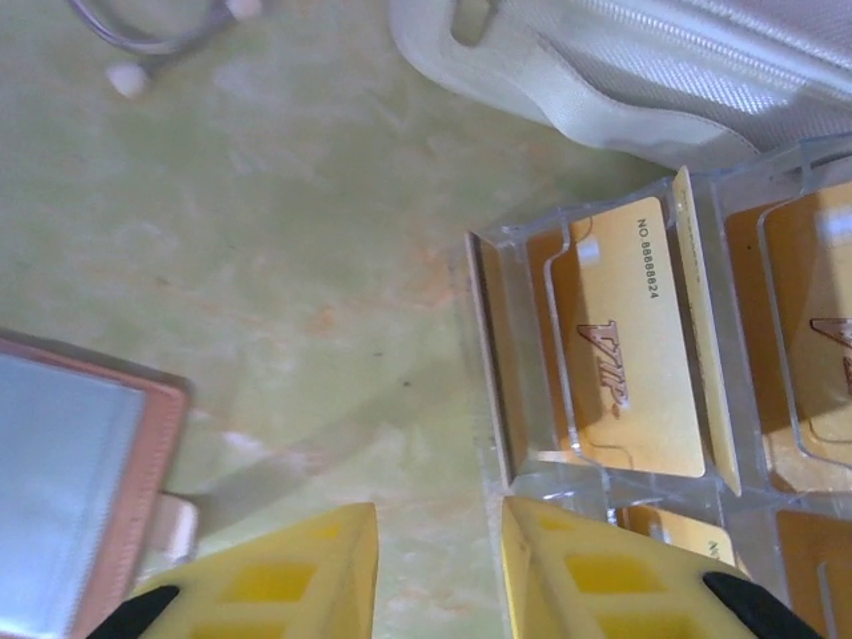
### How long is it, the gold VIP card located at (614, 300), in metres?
I'd guess 0.085 m.

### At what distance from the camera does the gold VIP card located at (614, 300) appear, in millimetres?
170 mm or so.

